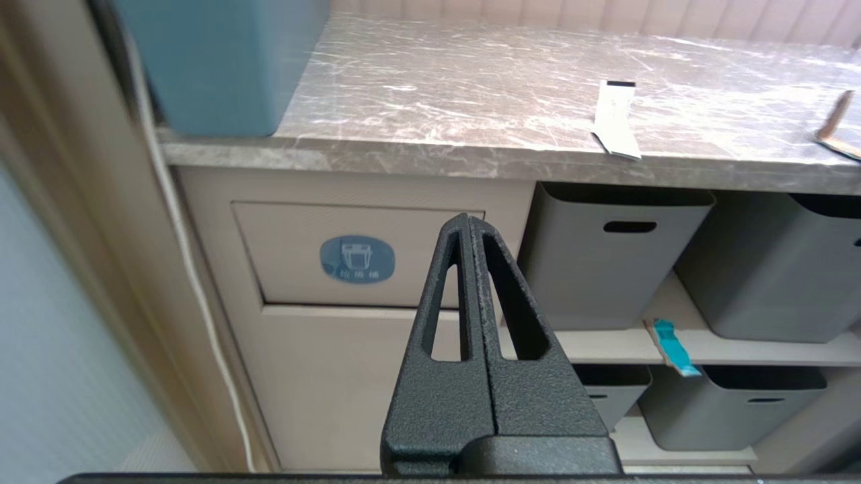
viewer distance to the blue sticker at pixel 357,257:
59.9 centimeters
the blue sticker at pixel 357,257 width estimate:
9.9 centimeters
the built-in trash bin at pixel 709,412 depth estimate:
92.7 centimeters
